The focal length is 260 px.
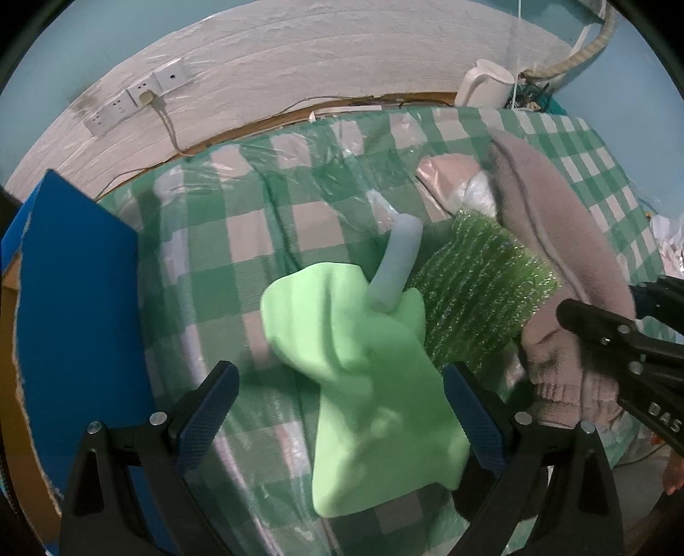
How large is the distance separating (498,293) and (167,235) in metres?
0.226

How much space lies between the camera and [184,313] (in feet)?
0.472

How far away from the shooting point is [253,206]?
170 mm

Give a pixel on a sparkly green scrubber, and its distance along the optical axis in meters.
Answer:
[479, 295], 0.143 meters

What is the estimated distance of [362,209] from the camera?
17.8 centimetres

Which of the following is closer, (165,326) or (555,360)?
(555,360)

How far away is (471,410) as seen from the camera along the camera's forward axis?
3.10 inches

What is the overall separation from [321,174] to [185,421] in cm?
17.4

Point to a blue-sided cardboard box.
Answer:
(72, 308)

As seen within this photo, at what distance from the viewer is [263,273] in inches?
6.29

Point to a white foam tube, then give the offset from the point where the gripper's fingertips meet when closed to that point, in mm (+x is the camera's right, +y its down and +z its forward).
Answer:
[395,270], offset (35, -46, 30)

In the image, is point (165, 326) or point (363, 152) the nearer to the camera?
point (165, 326)

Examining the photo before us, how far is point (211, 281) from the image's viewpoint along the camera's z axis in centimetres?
15.2

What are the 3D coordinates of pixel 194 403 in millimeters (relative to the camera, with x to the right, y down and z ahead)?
(-49, 39, 72)

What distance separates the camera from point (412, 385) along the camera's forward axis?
14.2 centimetres

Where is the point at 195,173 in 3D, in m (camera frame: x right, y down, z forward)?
(-0.114, -0.091, 0.169)

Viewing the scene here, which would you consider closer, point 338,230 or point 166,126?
point 338,230

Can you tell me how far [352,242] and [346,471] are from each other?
0.483 feet

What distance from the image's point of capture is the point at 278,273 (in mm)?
161

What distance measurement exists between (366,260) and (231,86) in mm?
668

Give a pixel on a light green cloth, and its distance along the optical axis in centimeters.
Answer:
(367, 377), 14.0 centimeters
